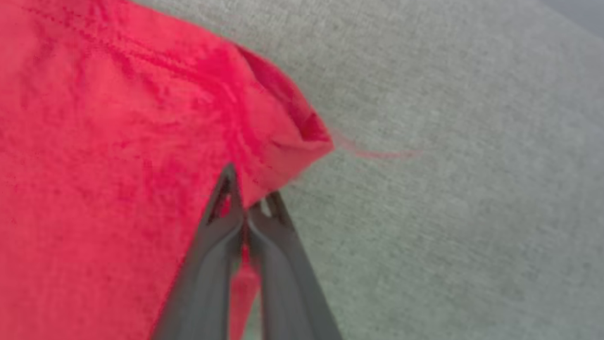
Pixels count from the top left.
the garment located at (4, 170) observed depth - 0.103 m
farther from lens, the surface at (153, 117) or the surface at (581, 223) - The surface at (581, 223)
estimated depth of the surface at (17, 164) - 0.104 m
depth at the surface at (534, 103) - 0.154 m
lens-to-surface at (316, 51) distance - 0.132 m
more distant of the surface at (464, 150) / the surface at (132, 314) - The surface at (464, 150)
